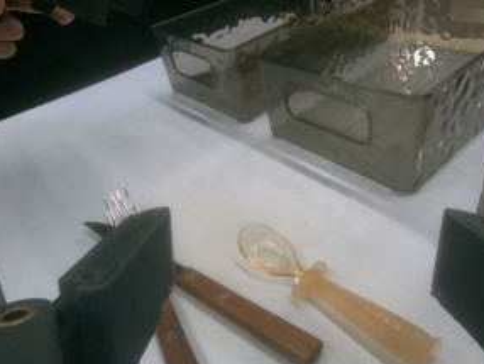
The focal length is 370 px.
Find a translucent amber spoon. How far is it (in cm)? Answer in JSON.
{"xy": [393, 339], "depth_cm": 17.5}
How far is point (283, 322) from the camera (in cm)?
19.3
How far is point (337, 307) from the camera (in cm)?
19.6
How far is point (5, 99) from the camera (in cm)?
106.0
